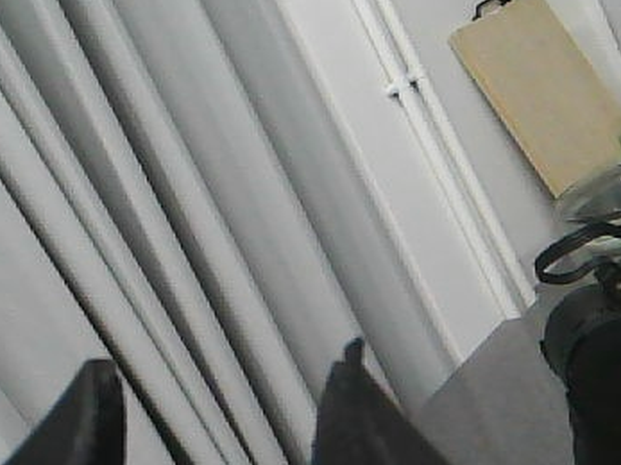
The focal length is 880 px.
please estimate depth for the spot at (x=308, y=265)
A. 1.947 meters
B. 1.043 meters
B
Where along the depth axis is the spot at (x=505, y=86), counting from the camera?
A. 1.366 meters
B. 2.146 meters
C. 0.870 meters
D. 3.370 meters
A
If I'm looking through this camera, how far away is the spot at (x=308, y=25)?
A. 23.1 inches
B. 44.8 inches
B
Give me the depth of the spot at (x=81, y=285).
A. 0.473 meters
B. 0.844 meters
B
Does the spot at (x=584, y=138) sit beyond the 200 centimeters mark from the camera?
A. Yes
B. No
B
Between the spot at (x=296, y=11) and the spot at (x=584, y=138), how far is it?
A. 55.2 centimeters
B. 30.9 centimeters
A
